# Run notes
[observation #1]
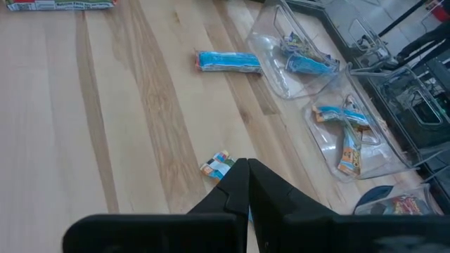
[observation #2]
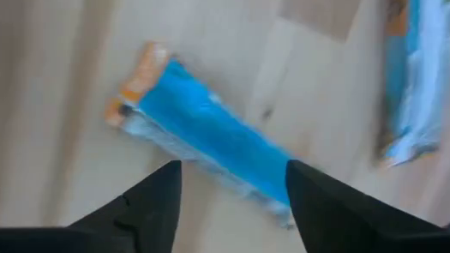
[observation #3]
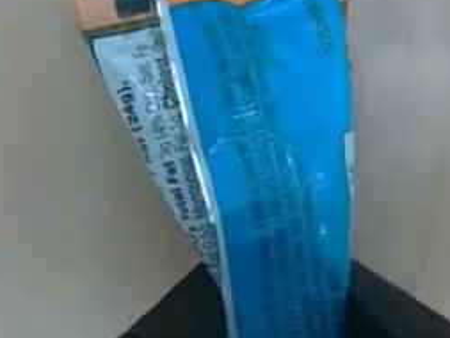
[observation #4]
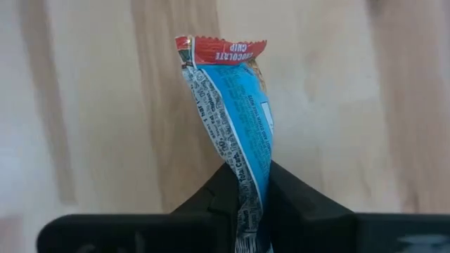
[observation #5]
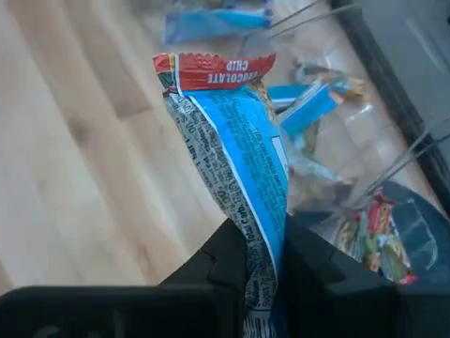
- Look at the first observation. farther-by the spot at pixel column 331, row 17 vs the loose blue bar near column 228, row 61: 284 millimeters
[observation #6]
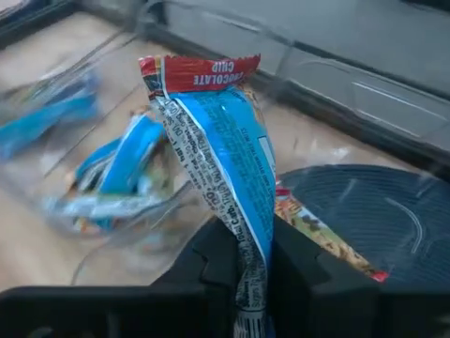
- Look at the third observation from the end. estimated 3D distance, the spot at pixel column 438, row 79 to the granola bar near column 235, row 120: 129 millimeters
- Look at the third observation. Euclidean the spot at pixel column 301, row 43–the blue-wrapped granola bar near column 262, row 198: 23 millimeters
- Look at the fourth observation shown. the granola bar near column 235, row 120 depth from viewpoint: 84 millimeters
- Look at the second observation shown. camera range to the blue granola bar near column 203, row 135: 127 millimeters
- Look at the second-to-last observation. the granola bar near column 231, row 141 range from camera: 85 millimeters
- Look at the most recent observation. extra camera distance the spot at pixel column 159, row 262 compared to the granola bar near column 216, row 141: 182 millimeters
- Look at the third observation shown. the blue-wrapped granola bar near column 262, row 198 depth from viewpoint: 83 millimeters
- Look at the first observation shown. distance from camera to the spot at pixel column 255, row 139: 326 millimeters
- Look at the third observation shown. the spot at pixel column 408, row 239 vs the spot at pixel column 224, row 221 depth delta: 25 millimeters
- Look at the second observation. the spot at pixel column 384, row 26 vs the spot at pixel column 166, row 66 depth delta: 36 millimeters
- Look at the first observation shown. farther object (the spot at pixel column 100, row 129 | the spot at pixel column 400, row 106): The spot at pixel column 400, row 106
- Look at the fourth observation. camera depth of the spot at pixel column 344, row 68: 126 millimeters
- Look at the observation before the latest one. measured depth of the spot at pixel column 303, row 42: 417 millimeters
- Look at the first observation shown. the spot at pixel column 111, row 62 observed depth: 279 millimeters
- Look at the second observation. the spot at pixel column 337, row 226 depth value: 73 millimeters
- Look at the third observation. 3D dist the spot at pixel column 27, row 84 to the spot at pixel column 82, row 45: 12 millimeters
